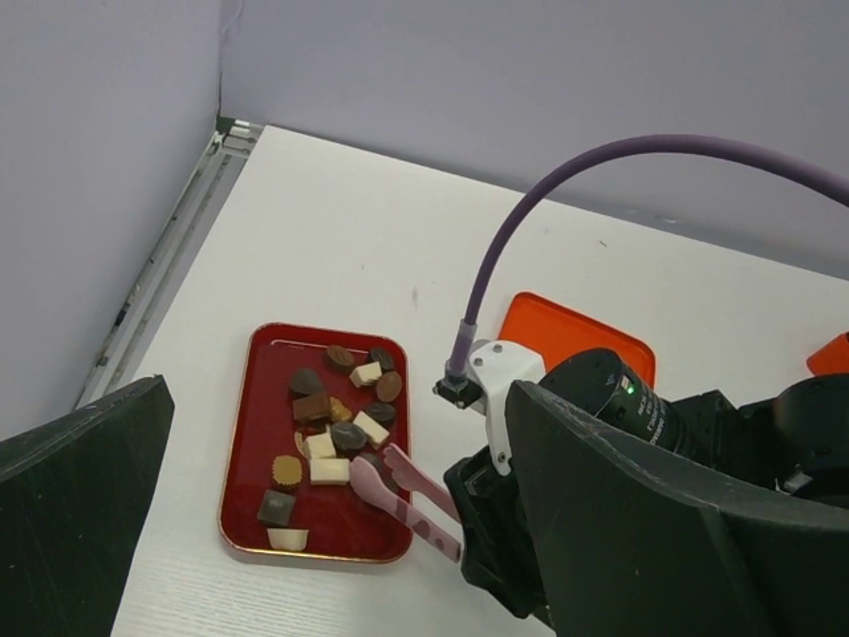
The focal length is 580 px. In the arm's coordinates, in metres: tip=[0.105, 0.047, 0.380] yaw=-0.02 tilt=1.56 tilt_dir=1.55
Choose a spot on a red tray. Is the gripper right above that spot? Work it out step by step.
Red tray: pixel (356, 534)
Going straight down, the gripper lands: below the image
Offset right in the image ≈ 0.064 m
Offset up in the image ≈ 0.089 m
Image right, in the arm's axes = (cos(yaw), sin(yaw)) = (cos(-0.02), sin(-0.02)) = (1.000, -0.020)
Image up, in the arm's axes = (-sin(yaw), cos(yaw)) = (0.020, 1.000)
Move = offset right * image right + offset up * image up = 0.064 * (1.000, -0.020) + 0.089 * (0.020, 1.000) = (0.066, 0.088) m
New position = tip + move = (0.105, 0.047) + (0.066, 0.088) = (0.171, 0.135) m
Distance to move = sqrt(0.066^2 + 0.088^2) = 0.110 m
Lined up (within 0.02 m)? 0.110 >= 0.02, so no
